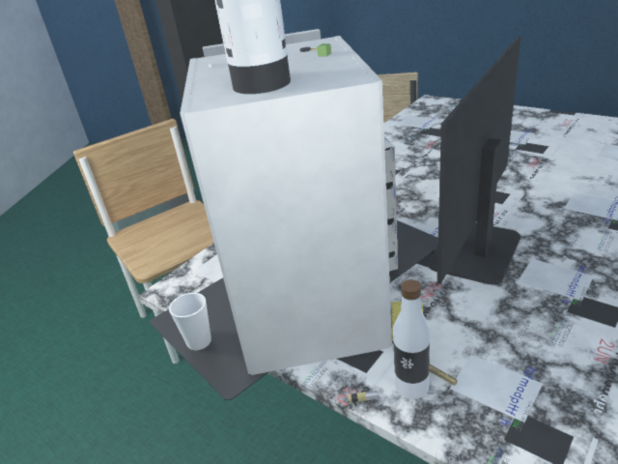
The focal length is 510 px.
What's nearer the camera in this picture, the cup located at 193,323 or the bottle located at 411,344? The bottle
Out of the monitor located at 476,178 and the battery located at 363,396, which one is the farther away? The monitor
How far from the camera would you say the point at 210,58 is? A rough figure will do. 0.94 m
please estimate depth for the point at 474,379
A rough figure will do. 0.92 m
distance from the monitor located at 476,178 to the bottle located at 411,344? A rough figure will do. 0.42 m
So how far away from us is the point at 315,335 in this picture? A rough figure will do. 0.95 m
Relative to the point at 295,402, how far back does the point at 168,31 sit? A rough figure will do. 0.41 m
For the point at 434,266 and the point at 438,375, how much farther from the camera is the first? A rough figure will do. 0.26 m
